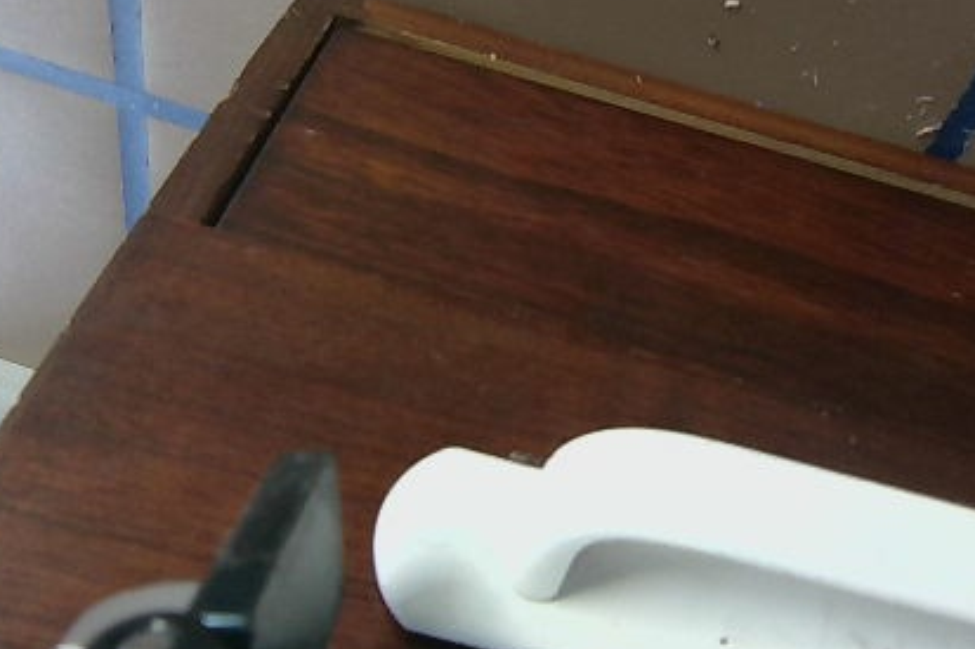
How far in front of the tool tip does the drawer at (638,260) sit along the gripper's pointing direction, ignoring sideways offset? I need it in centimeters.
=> Something like 10.3 centimeters.
